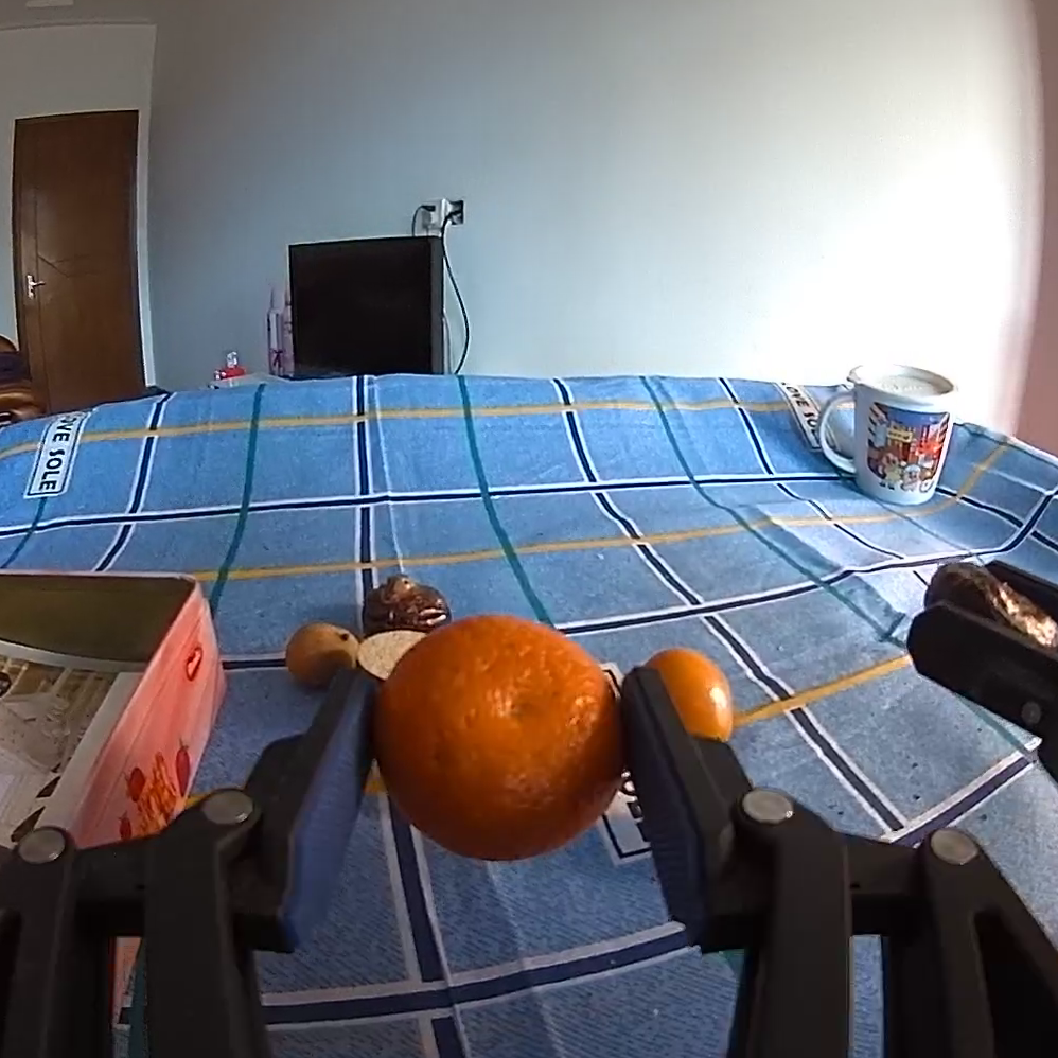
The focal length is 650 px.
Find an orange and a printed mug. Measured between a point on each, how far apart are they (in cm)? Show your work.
Orange: at (494, 719), depth ≈ 10.2 cm
Printed mug: at (900, 446), depth ≈ 43.0 cm
Gap in the image plane ≈ 32.5 cm
Depth gap = 43.0 − 10.2 = 32.8 cm
Distance = √(gap in the image plane² + depth gap²) = √(32.5² + 32.8²) = 46.2 cm
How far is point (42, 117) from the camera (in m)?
2.728
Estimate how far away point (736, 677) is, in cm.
25.2
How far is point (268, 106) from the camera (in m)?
2.244
